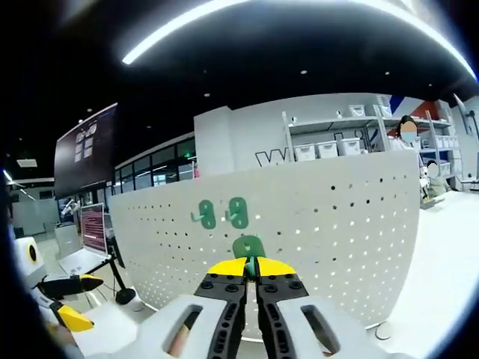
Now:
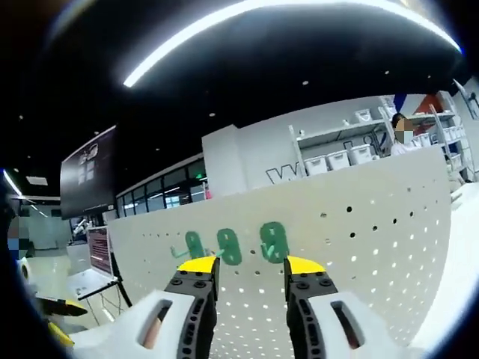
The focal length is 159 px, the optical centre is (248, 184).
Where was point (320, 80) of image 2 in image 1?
[318, 72]
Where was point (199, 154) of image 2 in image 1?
[189, 133]
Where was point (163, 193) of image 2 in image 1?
[151, 171]
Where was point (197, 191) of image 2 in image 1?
[185, 170]
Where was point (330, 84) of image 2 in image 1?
[328, 76]
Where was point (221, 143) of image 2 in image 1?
[213, 124]
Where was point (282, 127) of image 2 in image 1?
[275, 112]
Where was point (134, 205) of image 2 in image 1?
[121, 183]
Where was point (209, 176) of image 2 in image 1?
[199, 156]
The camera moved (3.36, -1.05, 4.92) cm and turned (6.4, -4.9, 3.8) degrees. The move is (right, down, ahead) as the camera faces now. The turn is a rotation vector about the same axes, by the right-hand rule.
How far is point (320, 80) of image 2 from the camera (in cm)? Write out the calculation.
Same point in image 1: (318, 72)
Lens distortion: too large to triangulate
Depth by eye ≈ 192.2 cm
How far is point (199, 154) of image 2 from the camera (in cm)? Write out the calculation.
Same point in image 1: (189, 133)
Lens distortion: too large to triangulate
Depth by eye ≈ 367.0 cm
